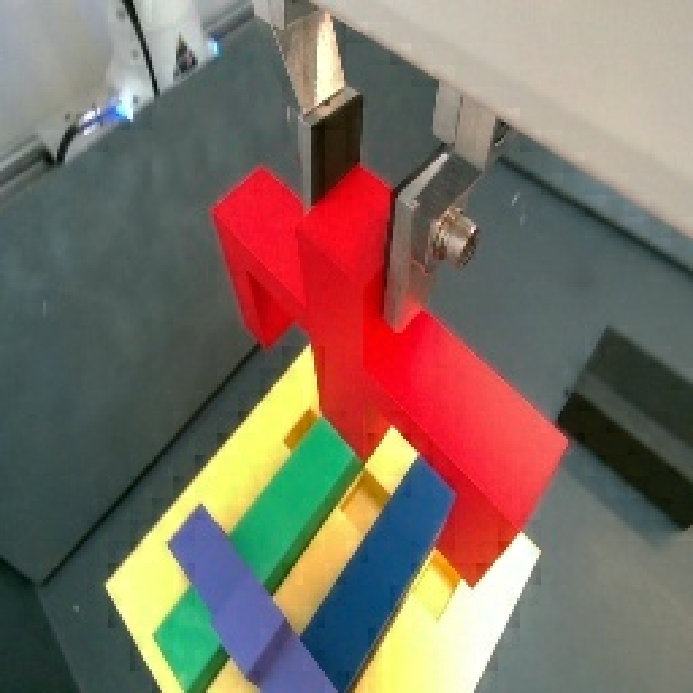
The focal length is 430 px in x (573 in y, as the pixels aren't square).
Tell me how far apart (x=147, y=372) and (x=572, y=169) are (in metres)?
0.540

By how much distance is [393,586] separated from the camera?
28.0cm

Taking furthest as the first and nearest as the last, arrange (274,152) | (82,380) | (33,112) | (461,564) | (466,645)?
(33,112) → (274,152) → (82,380) → (466,645) → (461,564)

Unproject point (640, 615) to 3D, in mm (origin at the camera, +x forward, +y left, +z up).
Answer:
(335, -241, -159)

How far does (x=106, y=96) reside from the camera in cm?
73.1

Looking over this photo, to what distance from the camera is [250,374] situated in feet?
1.495

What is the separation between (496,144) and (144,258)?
1.223ft

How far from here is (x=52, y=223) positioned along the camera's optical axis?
360 millimetres

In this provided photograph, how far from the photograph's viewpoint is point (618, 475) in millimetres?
382

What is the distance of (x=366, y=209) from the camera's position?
14.6 cm

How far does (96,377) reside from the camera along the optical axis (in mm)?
382

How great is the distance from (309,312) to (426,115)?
49.1 centimetres

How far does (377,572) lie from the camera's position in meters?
0.284

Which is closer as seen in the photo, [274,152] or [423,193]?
[423,193]

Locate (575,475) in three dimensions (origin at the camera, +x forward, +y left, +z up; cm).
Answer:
(38.8, -21.8, -8.7)

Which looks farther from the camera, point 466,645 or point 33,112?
point 33,112

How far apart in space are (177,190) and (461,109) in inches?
14.64

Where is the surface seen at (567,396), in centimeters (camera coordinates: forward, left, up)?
(42.4, -23.0, -3.6)

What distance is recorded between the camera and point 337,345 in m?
0.166

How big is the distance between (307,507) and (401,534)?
6.9cm

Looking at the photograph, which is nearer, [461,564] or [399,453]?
[461,564]

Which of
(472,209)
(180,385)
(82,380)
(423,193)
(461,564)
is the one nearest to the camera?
(423,193)

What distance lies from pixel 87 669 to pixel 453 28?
1.381 ft
